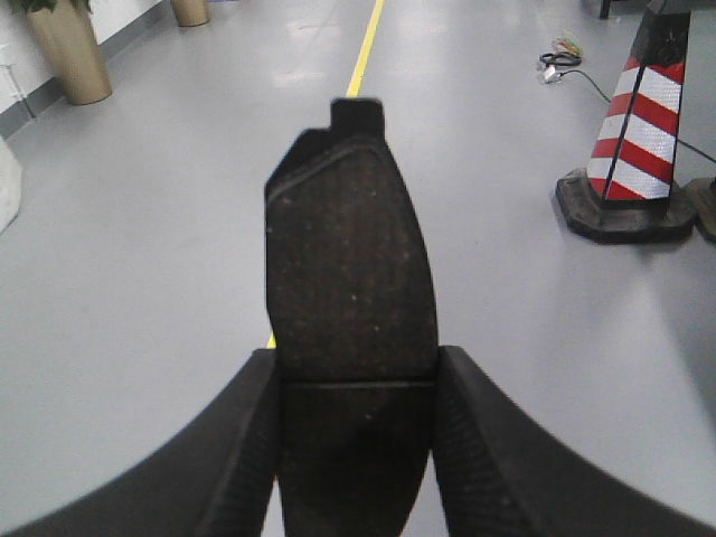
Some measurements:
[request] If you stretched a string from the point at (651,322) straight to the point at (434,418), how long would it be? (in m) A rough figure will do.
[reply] 1.5 metres
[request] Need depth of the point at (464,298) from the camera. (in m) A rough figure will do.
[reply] 1.6 metres
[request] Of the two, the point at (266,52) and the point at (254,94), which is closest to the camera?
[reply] The point at (254,94)
